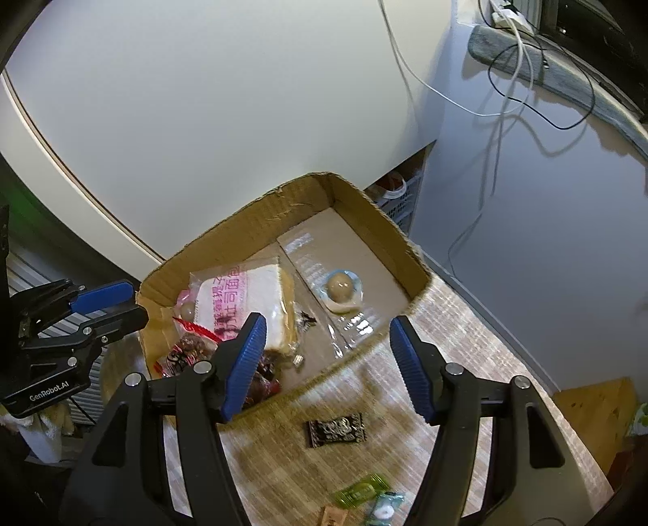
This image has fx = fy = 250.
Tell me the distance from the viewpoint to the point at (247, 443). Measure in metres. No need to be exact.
0.18
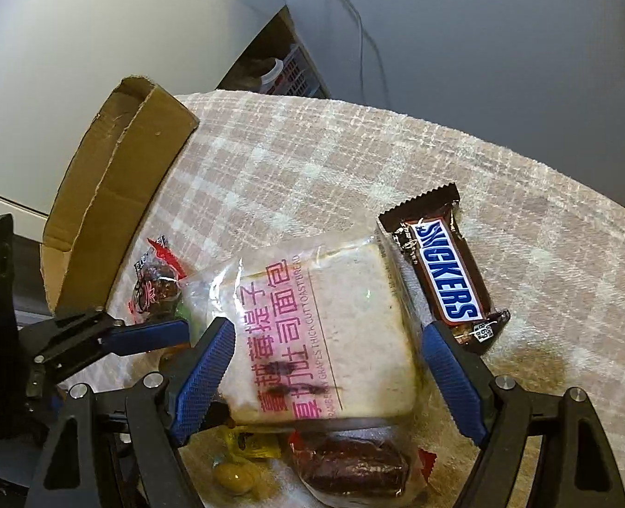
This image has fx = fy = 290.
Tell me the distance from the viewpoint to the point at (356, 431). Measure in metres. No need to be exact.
0.12
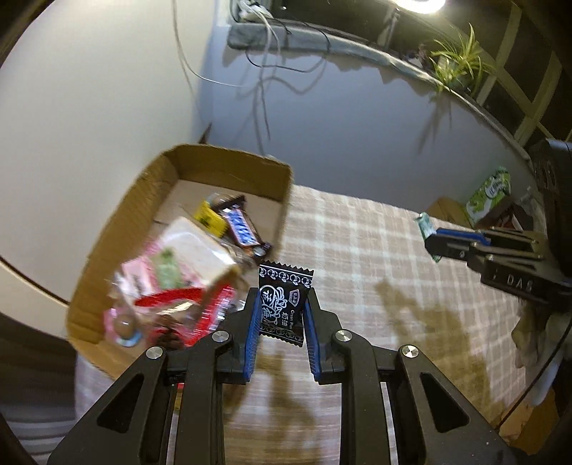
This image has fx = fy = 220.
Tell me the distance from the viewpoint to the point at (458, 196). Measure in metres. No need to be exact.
0.76
